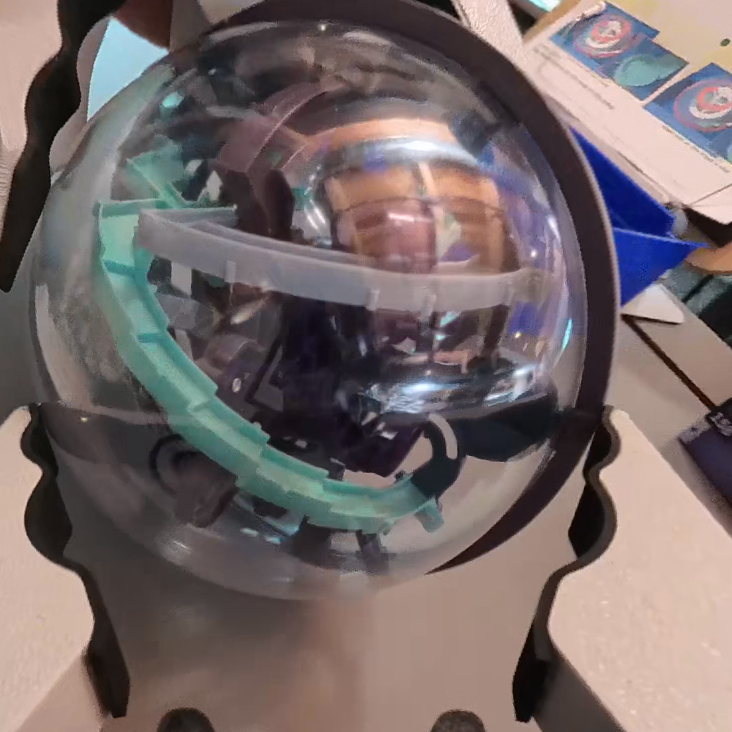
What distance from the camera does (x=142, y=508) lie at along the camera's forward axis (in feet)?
0.375

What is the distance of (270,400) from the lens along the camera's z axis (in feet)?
0.346

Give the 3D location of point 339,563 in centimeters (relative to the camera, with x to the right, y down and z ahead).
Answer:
(-0.7, 4.6, 11.8)

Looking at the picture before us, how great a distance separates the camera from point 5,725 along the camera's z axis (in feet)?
0.167

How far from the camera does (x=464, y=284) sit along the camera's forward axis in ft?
0.373

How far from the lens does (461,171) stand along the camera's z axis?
0.394ft

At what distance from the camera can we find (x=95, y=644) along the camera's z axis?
62 mm

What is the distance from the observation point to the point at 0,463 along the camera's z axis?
0.092 metres

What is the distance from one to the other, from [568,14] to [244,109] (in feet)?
1.922

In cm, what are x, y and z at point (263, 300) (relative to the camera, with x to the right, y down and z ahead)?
(-2.1, -1.2, 10.5)

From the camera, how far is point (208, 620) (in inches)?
6.86

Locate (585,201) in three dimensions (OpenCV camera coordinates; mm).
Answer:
(47, -35, 129)

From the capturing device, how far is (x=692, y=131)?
1.610ft
